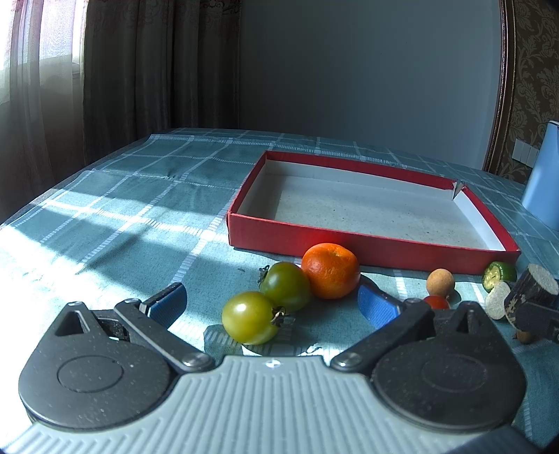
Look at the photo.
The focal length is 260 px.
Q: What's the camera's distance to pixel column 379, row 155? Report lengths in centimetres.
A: Estimated at 52.7 centimetres.
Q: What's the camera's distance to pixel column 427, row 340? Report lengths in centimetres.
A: Estimated at 6.0 centimetres.
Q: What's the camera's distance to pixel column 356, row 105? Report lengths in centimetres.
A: Estimated at 103.6 centimetres.
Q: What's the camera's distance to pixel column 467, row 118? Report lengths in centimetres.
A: Estimated at 81.8 centimetres.
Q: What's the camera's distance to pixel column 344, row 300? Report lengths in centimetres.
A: Estimated at 18.0 centimetres.
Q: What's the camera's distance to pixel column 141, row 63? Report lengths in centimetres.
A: Estimated at 65.0 centimetres.
